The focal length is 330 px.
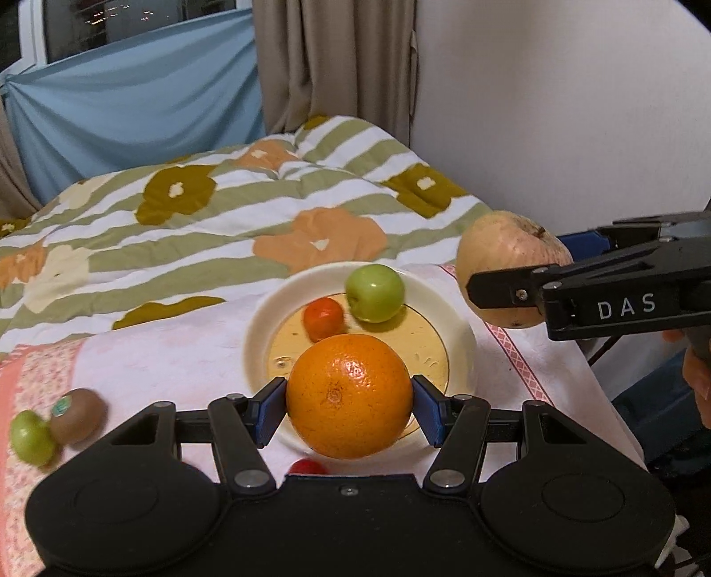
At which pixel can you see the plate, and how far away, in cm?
[267,311], 29.5 cm

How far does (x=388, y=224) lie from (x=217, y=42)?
41.94 inches

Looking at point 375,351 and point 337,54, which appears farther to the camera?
point 337,54

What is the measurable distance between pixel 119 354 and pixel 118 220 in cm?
67.6

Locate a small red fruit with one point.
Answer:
(307,467)

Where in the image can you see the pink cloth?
(187,351)

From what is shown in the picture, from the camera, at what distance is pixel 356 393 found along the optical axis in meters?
0.125

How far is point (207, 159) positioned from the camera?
38.89 inches

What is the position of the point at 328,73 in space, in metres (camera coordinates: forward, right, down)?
(0.948, -0.079, -0.823)

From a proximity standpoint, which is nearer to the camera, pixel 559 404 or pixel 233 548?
pixel 233 548

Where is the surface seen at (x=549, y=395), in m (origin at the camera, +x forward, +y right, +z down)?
(0.267, 0.187, 0.082)

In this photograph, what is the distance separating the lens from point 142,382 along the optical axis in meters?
0.265

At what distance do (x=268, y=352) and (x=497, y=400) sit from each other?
20.8 cm

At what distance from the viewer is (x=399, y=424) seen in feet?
0.425

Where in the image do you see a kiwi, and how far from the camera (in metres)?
(78, 415), 0.203 metres

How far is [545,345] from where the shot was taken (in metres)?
0.295

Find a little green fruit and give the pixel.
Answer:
(31, 437)

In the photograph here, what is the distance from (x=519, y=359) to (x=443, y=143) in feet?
3.623

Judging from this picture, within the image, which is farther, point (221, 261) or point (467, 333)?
point (221, 261)

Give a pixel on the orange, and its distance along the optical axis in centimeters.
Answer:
(349,395), 12.5 centimeters

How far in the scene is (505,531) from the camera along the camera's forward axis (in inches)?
1.70

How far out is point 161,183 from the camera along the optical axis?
0.796 meters

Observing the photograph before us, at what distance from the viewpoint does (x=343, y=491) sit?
60 mm
